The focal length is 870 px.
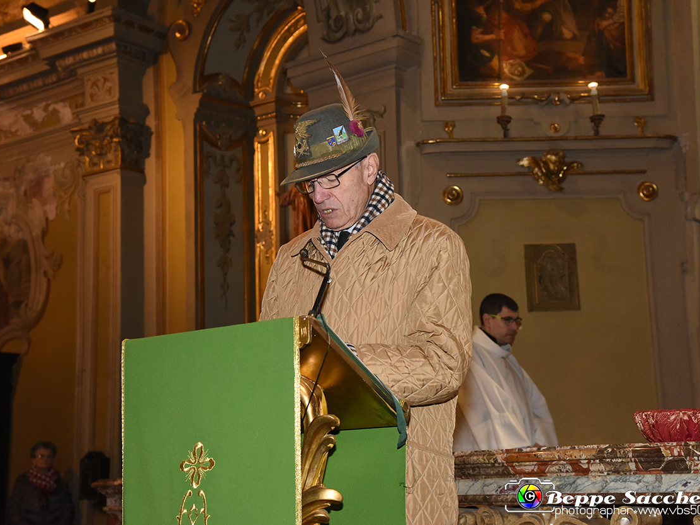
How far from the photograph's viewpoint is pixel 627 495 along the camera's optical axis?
2392 mm

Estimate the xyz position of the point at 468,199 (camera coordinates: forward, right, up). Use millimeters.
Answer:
(5986, 813, 429)

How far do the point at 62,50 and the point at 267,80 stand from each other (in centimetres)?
207

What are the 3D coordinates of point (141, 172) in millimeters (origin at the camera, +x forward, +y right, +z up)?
(8791, -2104, 905)

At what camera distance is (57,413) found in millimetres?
8864

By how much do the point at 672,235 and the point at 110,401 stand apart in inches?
207

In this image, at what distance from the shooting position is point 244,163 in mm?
9079

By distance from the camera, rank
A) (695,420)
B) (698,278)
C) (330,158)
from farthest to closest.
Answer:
(698,278), (695,420), (330,158)

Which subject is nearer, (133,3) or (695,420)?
(695,420)

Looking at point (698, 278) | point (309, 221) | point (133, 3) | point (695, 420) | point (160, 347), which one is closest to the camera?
point (160, 347)

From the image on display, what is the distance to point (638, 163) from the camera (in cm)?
600

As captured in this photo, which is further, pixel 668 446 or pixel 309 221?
pixel 309 221

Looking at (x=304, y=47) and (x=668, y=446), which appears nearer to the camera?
(x=668, y=446)

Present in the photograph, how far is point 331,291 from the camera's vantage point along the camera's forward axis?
7.28 feet

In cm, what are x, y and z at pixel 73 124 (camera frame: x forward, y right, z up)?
(919, -291, 146)

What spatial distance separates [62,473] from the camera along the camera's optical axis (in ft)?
28.2

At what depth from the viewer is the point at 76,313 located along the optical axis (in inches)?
348

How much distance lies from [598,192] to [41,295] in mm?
5976

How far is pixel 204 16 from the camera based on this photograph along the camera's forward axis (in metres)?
8.58

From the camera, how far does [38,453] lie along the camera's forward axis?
8145 mm

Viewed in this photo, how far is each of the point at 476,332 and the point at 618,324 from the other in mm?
1066

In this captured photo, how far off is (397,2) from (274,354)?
4.95 m

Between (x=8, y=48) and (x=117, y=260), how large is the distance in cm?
303
